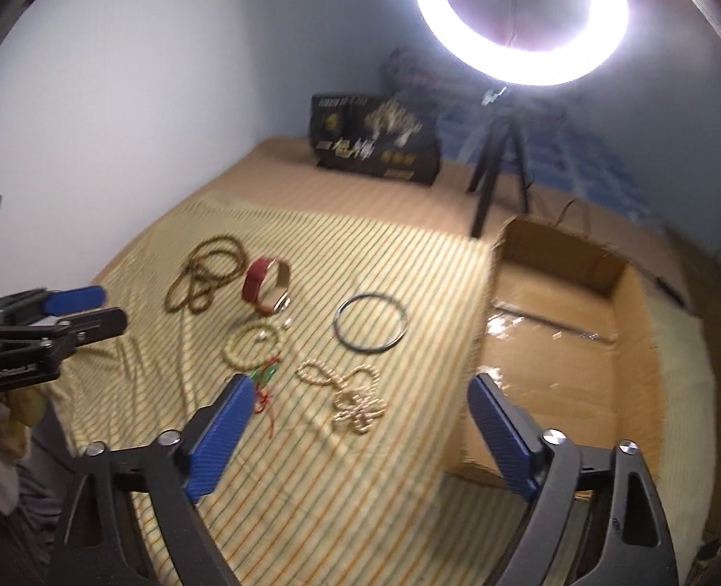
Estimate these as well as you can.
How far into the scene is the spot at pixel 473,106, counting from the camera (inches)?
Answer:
The camera is 34.6 inches from the spot at pixel 473,106.
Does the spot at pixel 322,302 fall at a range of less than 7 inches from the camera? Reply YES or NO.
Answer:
NO
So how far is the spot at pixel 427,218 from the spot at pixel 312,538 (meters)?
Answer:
They're about 0.393 meters apart.
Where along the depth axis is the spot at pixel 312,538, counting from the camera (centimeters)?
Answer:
It's 15.5 centimeters away.
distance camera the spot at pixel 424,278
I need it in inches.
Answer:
12.5 inches, roughly.
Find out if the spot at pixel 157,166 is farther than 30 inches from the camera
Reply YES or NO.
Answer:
NO
